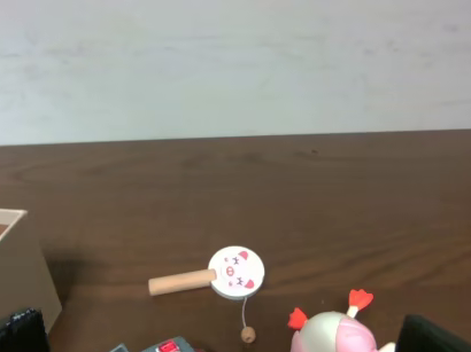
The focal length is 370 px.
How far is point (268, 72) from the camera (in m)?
0.564
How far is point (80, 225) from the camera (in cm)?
41.8
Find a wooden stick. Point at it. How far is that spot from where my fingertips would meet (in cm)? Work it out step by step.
Where the fingertips would meet: pixel (215, 341), depth ≈ 9.5 cm
Wooden stick: pixel (177, 282), depth ≈ 32.3 cm
Ahead = object depth − fingertip depth = 32.3 − 9.5 = 22.8 cm
Right of the fingertips ≈ -3.3 cm
Down from the fingertips ≈ 3.3 cm
Total distance = √(ahead² + right² + down²) = √(22.8² + (-3.3)² + 3.3²) = 23.3 cm
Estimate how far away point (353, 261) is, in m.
0.361
